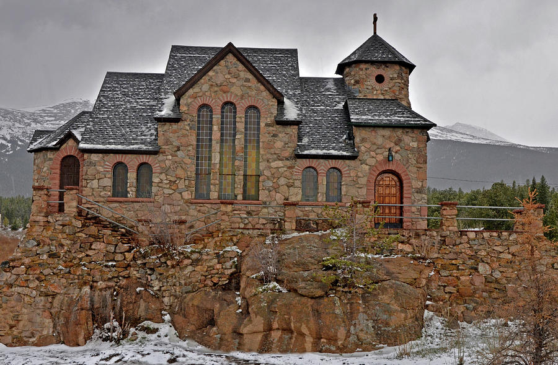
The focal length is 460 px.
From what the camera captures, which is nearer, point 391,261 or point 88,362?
point 88,362

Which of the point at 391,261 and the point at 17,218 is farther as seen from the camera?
the point at 17,218

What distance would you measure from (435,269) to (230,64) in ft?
41.1

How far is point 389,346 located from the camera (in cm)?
1430

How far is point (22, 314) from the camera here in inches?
642

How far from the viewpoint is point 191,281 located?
16641 millimetres

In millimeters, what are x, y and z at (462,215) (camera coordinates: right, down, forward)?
(17898, 3271, 45094)

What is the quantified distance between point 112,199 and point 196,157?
4.19 metres

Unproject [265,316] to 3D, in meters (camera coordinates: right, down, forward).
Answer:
(-0.45, 4.28, 14.76)

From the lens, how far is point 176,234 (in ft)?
56.9

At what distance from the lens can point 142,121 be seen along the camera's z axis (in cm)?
2250

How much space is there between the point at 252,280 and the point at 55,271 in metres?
7.26

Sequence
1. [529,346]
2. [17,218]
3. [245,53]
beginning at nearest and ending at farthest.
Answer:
1. [529,346]
2. [245,53]
3. [17,218]

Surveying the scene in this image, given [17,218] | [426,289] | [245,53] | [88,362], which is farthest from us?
[17,218]

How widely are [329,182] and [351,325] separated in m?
8.22

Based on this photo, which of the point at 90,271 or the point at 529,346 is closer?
the point at 529,346

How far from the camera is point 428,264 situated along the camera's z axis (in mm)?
16953

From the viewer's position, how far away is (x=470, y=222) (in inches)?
1412

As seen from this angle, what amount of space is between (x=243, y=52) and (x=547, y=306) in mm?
19327

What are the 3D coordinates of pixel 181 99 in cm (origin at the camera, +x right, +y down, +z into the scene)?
(-446, -379, 2108)

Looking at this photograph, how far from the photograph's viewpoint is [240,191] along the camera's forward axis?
21000mm

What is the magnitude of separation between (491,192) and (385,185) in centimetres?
1452

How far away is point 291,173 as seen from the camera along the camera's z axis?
69.1ft
